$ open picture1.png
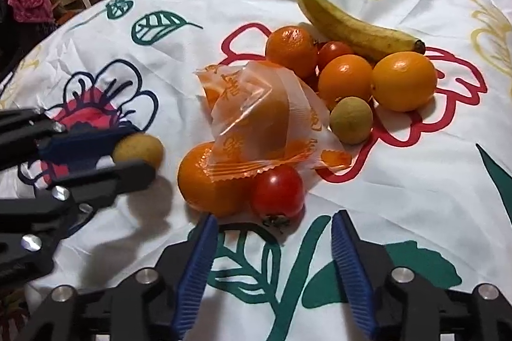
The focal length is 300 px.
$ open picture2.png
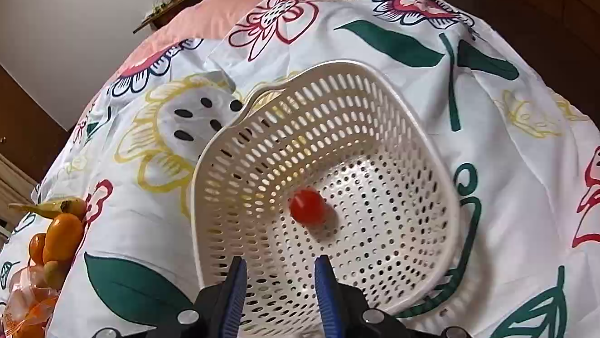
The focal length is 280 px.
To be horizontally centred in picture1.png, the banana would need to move left.
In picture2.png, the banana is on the left.
